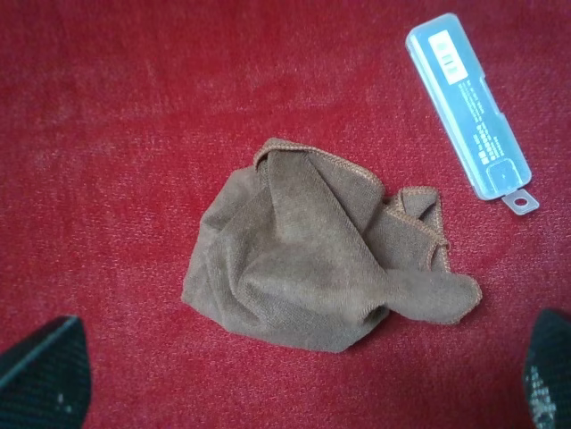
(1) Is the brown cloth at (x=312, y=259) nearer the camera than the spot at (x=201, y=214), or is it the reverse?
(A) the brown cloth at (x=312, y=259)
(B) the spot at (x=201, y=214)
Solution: A
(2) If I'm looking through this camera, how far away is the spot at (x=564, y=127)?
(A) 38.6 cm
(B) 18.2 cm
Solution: A
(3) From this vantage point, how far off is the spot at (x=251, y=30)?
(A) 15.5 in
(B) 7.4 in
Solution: A
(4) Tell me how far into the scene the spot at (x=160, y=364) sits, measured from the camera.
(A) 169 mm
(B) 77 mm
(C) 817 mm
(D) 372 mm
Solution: D
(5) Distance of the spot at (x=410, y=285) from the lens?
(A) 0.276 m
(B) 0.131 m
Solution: A
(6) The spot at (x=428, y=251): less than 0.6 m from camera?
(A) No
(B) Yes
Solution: B
